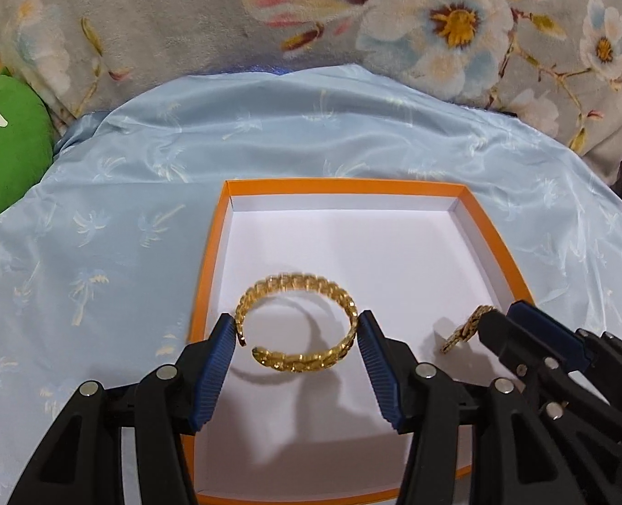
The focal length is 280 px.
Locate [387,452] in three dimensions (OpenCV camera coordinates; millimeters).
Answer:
(41, 104, 115)

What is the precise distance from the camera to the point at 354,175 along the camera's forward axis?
0.856 feet

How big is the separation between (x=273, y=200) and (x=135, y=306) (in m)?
0.132

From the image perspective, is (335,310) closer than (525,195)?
Yes

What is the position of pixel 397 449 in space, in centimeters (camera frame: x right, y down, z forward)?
(4.7, 10.4, 11.6)

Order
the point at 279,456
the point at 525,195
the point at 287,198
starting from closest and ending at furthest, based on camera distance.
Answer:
the point at 279,456, the point at 287,198, the point at 525,195

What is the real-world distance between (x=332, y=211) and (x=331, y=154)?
6.9cm

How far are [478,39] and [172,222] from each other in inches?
16.67

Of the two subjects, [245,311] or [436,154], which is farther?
[436,154]

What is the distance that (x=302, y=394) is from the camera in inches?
5.35

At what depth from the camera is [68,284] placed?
0.536 feet

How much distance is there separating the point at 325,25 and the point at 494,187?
0.268 m

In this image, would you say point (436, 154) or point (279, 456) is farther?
point (436, 154)

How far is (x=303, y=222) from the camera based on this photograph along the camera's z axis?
219 mm

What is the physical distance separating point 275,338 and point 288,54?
32.5cm

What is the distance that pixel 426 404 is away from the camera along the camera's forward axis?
0.215ft

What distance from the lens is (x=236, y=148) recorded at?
0.261 metres

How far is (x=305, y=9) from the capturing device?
0.232 metres

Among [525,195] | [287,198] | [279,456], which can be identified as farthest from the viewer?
[525,195]

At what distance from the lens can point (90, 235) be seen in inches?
7.79

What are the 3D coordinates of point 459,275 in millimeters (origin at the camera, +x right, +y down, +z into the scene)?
(113, 18, 192)

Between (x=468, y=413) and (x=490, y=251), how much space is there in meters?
0.165

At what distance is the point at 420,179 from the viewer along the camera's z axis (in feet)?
0.826
